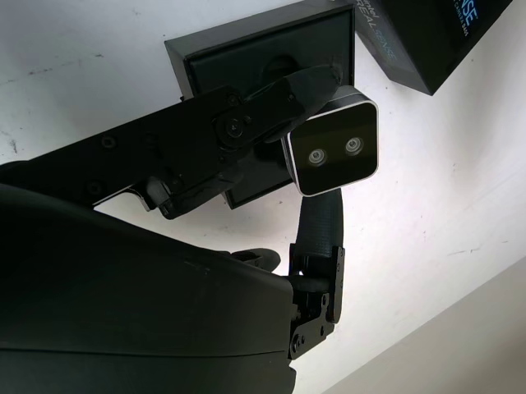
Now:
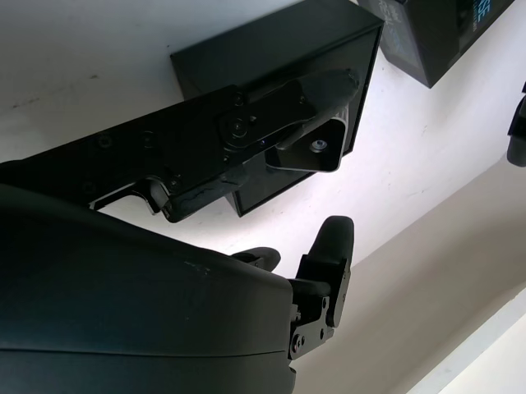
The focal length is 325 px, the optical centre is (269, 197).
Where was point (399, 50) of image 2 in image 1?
[391, 57]
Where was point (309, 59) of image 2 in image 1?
[278, 31]
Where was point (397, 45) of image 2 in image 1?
[388, 51]
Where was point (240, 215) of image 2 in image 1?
[232, 207]
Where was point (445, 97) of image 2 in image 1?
[470, 131]
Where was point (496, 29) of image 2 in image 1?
[512, 61]
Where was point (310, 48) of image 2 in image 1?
[280, 23]
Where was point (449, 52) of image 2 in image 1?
[443, 56]
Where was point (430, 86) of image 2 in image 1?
[431, 93]
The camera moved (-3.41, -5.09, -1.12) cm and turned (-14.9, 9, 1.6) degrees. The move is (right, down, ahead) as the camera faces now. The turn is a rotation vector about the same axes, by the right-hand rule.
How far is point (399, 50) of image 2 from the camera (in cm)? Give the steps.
Match in image 1: (391, 57)
Lens distortion: small
Corrected for the turn = (391, 57) rotated by (14.9, -9, -1.6) degrees = (345, -52)
Disparity in y = -52 - 50 = -102 px
Pixels from centre = -52 - 197 = -249 px
Depth = (focal length * move down - pixels from centre * move ahead) / disparity = (325 * (-5.09) - (-249) * (-1.12)) / (-102) = (-1654.25 - 278.88) / (-102) = -1933.13 / (-102) = 19.0 cm
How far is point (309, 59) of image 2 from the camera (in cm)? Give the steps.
Match in image 1: (278, 31)
Lens distortion: small
Corrected for the turn = (278, 31) rotated by (14.9, -9, -1.6) degrees = (216, -97)
Disparity in y = -97 - 59 = -156 px
Pixels from centre = -97 - 197 = -294 px
Depth = (focal length * move down - pixels from centre * move ahead) / disparity = (325 * (-5.09) - (-294) * (-1.12)) / (-156) = (-1654.25 - 329.28) / (-156) = -1983.53 / (-156) = 12.7 cm
